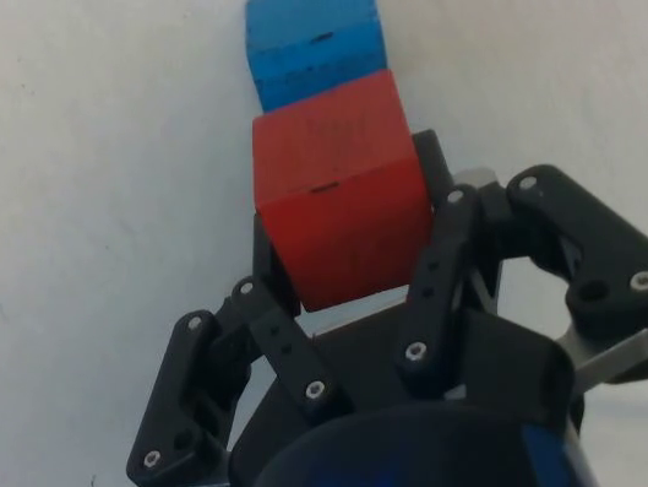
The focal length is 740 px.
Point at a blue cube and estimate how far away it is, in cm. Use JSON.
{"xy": [310, 50], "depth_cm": 27.2}
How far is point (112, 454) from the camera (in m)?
0.524
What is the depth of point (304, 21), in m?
0.279
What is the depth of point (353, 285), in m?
0.208
